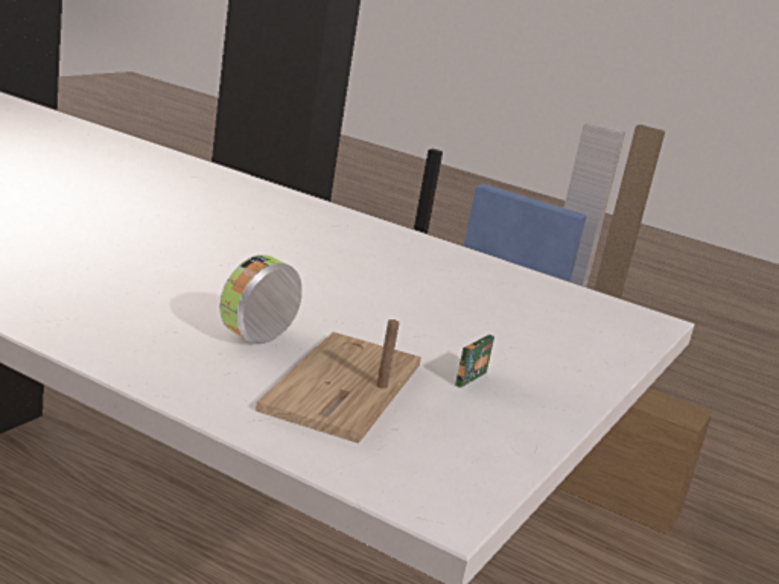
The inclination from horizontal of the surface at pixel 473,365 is 89 degrees.
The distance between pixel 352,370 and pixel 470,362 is 12 cm.
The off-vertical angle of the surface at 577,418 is 90 degrees.
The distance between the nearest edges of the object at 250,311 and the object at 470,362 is 17 cm.
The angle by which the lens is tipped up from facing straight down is 69 degrees.
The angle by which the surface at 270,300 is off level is 90 degrees.
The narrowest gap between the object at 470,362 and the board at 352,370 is 4 cm.
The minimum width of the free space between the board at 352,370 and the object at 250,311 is 4 cm.
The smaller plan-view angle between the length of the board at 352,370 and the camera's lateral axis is 72 degrees.
